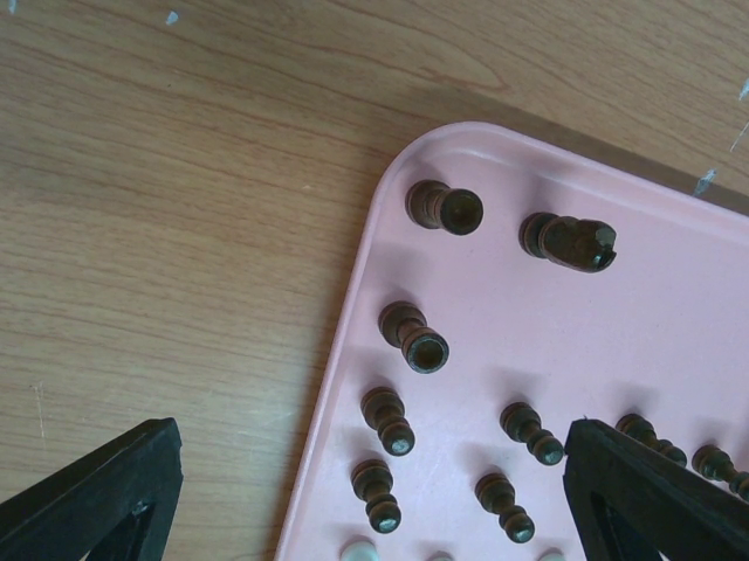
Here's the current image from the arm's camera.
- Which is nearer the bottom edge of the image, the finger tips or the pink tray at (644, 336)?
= the finger tips
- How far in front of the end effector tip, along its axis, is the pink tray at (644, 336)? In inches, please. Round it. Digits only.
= 4
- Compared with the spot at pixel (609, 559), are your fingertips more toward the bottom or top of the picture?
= top
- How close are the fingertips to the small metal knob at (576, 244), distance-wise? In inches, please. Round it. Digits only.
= 4
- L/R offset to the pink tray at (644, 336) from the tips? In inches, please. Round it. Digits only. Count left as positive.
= -5
